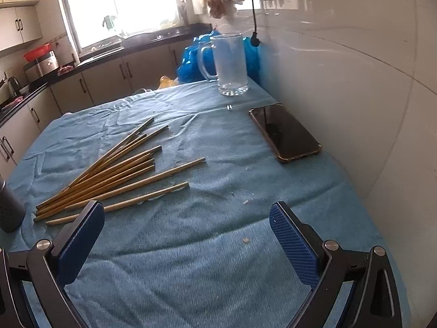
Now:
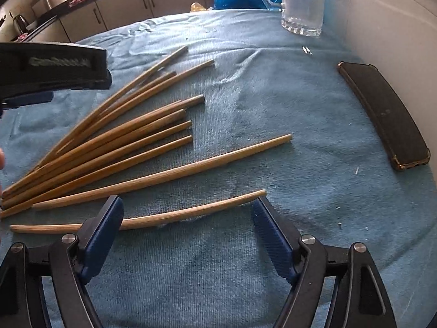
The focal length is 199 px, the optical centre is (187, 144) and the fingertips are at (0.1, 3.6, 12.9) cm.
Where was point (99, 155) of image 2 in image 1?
[104, 179]
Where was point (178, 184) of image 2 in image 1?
[147, 186]
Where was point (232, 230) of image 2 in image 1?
[173, 200]
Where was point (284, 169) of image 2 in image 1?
[200, 173]
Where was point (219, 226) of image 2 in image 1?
[167, 200]
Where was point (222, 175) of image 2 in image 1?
[168, 179]
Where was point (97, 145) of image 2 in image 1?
[102, 175]
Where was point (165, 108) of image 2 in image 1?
[140, 154]
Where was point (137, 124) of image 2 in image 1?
[124, 163]
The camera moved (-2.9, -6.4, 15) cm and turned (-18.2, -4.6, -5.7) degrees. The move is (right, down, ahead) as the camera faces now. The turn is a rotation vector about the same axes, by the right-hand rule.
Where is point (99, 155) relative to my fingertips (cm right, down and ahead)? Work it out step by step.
In image 1: (104, 179)
Lens distortion: small
Without the rotation = (104, 179) rotated by (18.2, 4.6, 5.7) degrees = (122, 108)
Parallax in y = 108 − 155 = -47 px
Pixels from centre = 108 − 144 = -36 px
Depth = (focal length × move down − pixels from centre × move ahead) / parallax = (199 × (-6.4) − (-36) × 15) / (-47) = (-1273.6 − (-540)) / (-47) = -733.6 / (-47) = 15.6 cm
Right of the camera ≈ -7.4 cm
Down from the camera ≈ 0.9 cm
From the fingertips = (right, down, depth) − fingertips = (-7.4, 0.9, 15.6) − (0.1, 3.6, 12.9) = (-7.5, -2.7, 2.7) cm
Is that point where the fingertips would close? no
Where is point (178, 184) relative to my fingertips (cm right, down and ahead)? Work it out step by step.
In image 1: (147, 186)
Lens distortion: small
Without the rotation = (147, 186) rotated by (18.2, 4.6, 5.7) degrees = (163, 119)
Parallax in y = 119 − 184 = -65 px
Pixels from centre = 119 − 144 = -25 px
Depth = (focal length × move down − pixels from centre × move ahead) / parallax = (199 × (-6.4) − (-25) × 15) / (-65) = (-1273.6 − (-375)) / (-65) = -898.6 / (-65) = 13.8 cm
Right of the camera = (x − centre x) × depth / focal length = (178 − 187) × 13.8 / 199 = -0.6 cm
Down from the camera = (y − centre y) × depth / focal length = (184 − 144) × 13.8 / 199 = 2.8 cm
From the fingertips = (right, down, depth) − fingertips = (-0.6, 2.8, 13.8) − (0.1, 3.6, 12.9) = (-0.7, -0.8, 0.9) cm
Is that point where the fingertips would close? maybe
